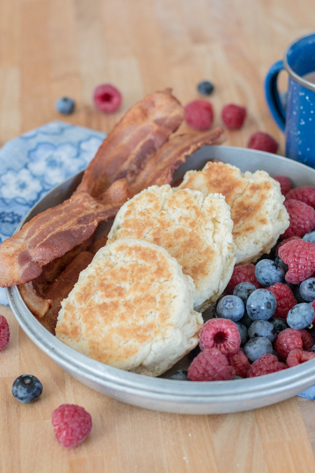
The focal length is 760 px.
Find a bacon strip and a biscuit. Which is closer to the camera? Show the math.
Bacon strip: pixel (133, 141), depth ≈ 47.0 cm
Biscuit: pixel (131, 309), depth ≈ 36.0 cm
Comparison: 36.0 < 47.0
Closer to the camera: biscuit
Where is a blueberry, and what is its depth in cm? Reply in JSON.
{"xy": [261, 305], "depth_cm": 37.1}
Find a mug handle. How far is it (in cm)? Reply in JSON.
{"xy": [275, 94], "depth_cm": 51.8}
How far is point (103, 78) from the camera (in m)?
0.625
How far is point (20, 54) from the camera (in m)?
0.652
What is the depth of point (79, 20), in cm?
70.0
